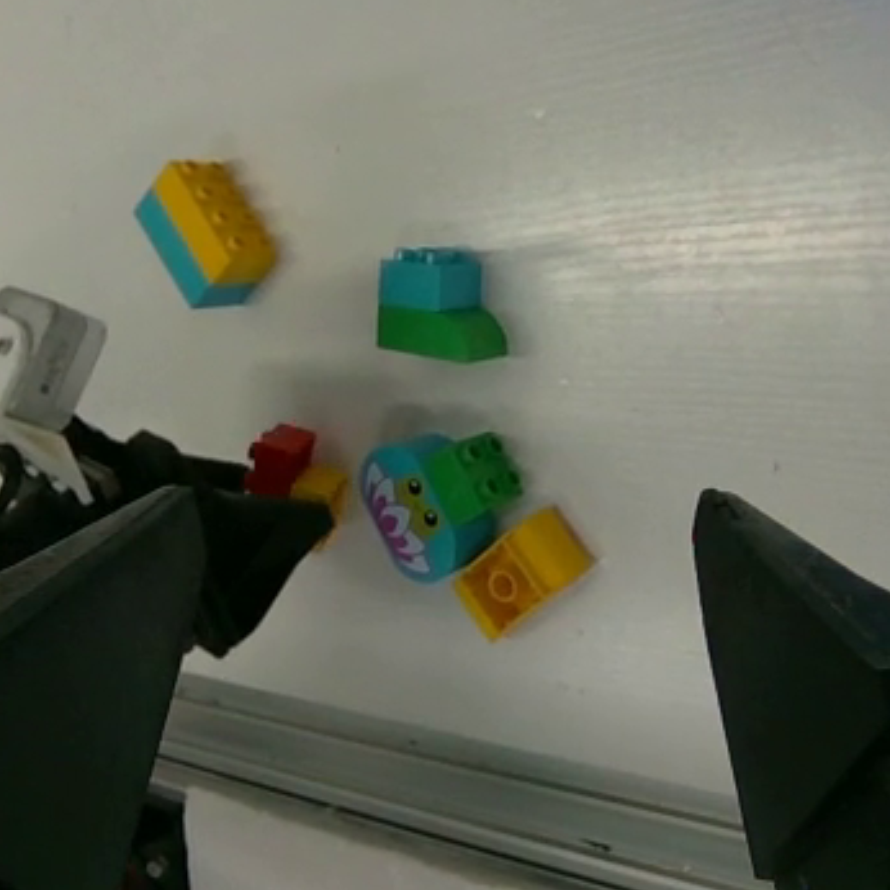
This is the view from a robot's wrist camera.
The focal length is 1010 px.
Question: Would a small move of the gripper to the camera's right take it farther from the yellow brick at pixel x=235, y=250? Return JSON.
Answer: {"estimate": "yes"}

Question: From the camera's perspective, should a hand pushing the yellow brick at pixel x=235, y=250 sideways toward the gripper start on its left or right side? Return JSON.
Answer: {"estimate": "left"}

Question: If this picture were rotated 90 degrees clockwise, which of the yellow brick at pixel x=235, y=250 or the small green brick at pixel x=474, y=479 would be further left? Return JSON.
Answer: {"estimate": "the small green brick"}

